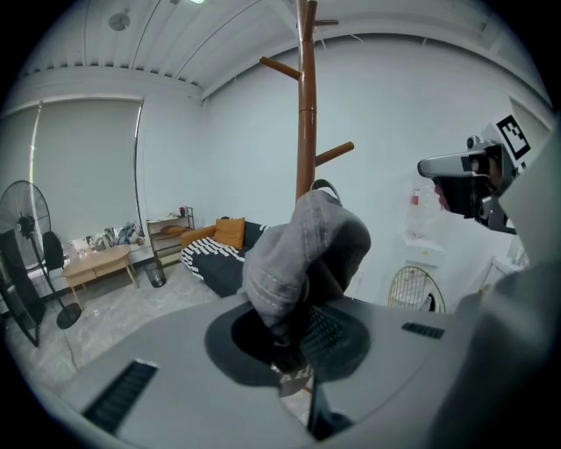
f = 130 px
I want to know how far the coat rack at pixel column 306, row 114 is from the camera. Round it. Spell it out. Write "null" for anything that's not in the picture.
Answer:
eighteen centimetres
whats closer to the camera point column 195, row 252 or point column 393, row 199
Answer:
point column 393, row 199
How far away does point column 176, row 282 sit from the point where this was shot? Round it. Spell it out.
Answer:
one hundred twenty-four centimetres
